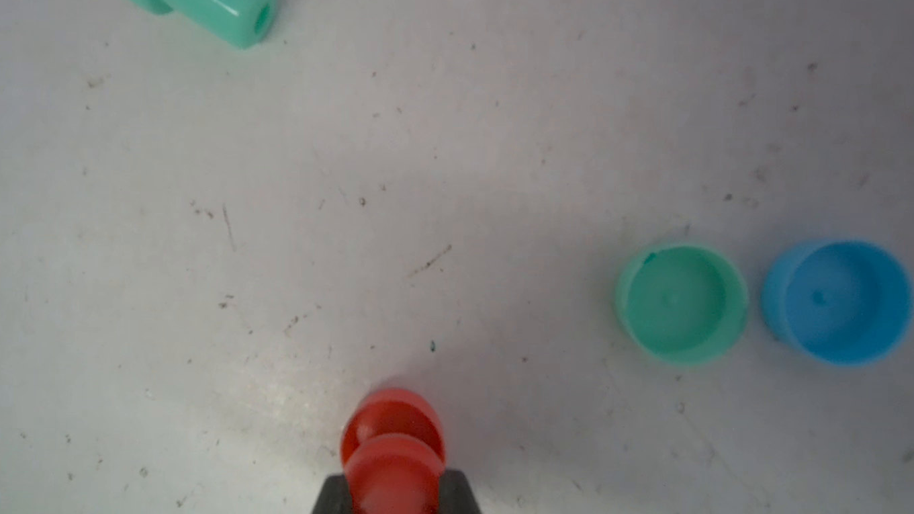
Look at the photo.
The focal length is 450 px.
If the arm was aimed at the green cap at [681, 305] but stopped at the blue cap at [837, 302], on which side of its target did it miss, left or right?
right

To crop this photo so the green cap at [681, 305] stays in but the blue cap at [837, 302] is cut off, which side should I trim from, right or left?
right

